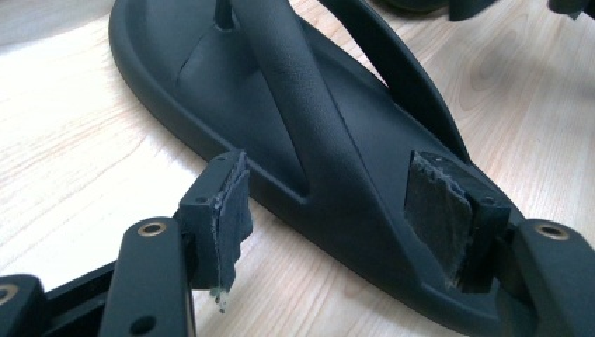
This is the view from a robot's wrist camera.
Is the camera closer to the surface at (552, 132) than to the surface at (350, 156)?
No

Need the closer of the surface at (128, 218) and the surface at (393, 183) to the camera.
The surface at (128, 218)

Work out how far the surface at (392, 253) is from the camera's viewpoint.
133 millimeters

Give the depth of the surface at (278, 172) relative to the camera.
142 millimeters

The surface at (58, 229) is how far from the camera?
128 millimeters

